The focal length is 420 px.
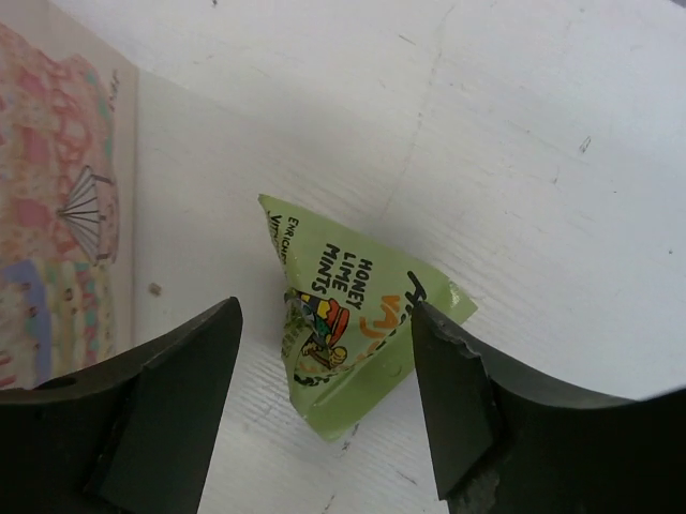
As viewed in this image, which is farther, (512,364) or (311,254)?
(311,254)

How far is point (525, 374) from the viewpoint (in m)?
0.08

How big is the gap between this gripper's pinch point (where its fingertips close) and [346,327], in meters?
0.01

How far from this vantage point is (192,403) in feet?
0.34

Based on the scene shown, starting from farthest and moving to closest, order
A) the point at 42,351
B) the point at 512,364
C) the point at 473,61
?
the point at 473,61, the point at 42,351, the point at 512,364

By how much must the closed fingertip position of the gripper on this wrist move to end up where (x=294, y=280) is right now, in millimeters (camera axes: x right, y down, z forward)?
(-11, -11, 2)

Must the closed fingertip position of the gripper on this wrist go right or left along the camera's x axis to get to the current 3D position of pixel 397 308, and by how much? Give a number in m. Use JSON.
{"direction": "right", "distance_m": 0.027}

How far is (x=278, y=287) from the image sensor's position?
0.19 metres

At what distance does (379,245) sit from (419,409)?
77 millimetres

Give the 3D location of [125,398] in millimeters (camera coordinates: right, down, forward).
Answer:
(-37, 23, 71)

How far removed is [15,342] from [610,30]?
242mm

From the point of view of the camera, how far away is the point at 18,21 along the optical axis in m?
0.12

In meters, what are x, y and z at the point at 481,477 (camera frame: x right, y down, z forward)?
(0.026, 0.040, 0.077)

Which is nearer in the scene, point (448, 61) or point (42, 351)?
point (42, 351)

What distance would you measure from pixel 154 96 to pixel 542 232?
179mm

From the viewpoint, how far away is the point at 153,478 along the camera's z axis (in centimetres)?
8.2

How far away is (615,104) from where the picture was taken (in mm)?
173

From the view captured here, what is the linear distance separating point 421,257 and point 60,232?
135 mm

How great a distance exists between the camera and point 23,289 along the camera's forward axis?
0.398 ft

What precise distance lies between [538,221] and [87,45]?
0.622ft

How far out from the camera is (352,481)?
0.620 feet

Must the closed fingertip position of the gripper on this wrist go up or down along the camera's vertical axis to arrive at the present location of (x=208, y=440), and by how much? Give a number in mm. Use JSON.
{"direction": "down", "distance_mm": 32}

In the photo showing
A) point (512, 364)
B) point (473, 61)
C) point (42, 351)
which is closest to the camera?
point (512, 364)

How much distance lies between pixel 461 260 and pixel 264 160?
9.6 centimetres

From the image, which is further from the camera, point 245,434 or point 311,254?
point 245,434

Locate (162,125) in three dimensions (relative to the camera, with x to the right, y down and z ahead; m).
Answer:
(-0.080, -0.061, 0.185)

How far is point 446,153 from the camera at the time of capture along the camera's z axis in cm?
17.8
